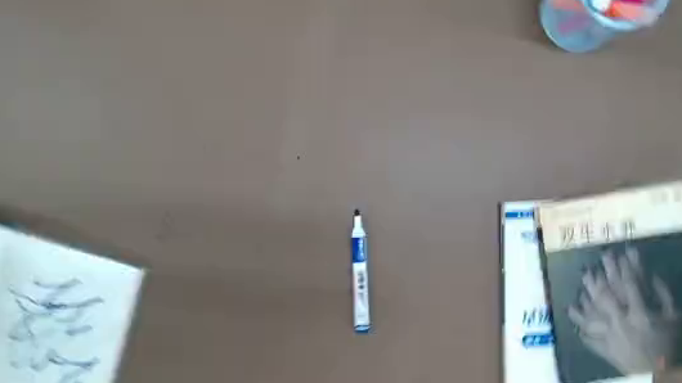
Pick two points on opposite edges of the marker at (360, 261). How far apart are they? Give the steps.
True size ~ 13.4 cm
Edges: (359, 211), (362, 332)
Size in pixels = sqrt((362 - 359)**2 + (332 - 211)**2) = 121 px
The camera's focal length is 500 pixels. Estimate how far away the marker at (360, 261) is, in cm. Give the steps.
Depth = focal length * true size / size in pixels = 500 * 13.4 / 121 = 55.4 cm
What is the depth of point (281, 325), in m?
0.557
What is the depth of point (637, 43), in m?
0.558
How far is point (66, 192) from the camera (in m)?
0.537
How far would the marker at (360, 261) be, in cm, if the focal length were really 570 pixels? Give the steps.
Depth = focal length * true size / size in pixels = 570 * 13.4 / 121 = 63.1 cm
